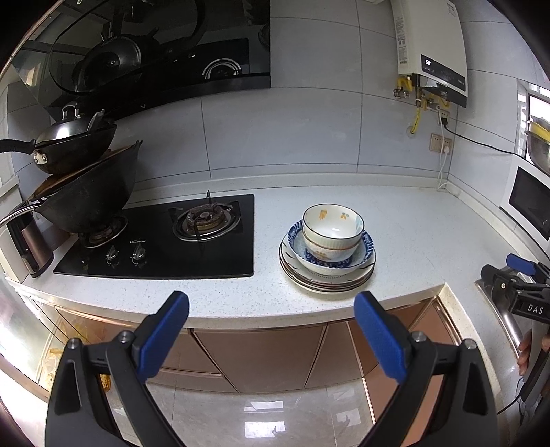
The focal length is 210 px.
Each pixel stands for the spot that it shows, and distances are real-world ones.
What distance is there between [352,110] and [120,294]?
92.6cm

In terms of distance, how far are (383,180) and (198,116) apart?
2.562 feet

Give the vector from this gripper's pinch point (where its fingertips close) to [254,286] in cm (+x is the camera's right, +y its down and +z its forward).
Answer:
(-3.6, 7.3, 27.3)

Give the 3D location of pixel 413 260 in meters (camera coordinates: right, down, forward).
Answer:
(0.345, 0.071, 0.431)

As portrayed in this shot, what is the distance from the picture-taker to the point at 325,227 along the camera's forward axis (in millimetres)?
425

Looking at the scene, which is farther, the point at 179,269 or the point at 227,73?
the point at 227,73

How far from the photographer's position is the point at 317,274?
0.350 metres

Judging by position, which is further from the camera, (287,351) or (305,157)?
(305,157)

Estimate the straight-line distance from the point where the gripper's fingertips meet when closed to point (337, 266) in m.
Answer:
0.275

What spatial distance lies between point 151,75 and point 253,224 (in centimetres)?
61.7

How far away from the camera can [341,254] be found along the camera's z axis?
35.3 centimetres

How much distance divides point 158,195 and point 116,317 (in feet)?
1.834

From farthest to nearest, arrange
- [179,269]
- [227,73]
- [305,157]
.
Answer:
[305,157] → [227,73] → [179,269]

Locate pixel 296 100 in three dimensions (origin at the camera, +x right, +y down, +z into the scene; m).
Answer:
(0.083, -0.459, 0.633)

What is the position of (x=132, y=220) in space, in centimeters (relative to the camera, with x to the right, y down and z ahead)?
(-50.8, -4.0, 64.1)

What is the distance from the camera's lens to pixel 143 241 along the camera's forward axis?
20.95 inches

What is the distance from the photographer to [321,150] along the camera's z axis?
2.441ft

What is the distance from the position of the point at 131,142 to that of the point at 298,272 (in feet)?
2.628

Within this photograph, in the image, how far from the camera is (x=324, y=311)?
350mm

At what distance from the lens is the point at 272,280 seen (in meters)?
0.417

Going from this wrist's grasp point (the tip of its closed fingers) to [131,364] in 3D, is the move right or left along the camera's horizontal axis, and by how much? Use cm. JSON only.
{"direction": "left", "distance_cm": 5.0}

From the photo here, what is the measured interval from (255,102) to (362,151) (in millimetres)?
455

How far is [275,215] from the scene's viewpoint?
629mm

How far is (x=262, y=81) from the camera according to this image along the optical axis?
20.95 inches

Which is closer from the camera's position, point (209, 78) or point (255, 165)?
point (209, 78)

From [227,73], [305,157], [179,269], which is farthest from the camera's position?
[305,157]

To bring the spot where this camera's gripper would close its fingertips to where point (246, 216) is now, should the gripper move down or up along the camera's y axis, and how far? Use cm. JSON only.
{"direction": "up", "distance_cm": 7.9}
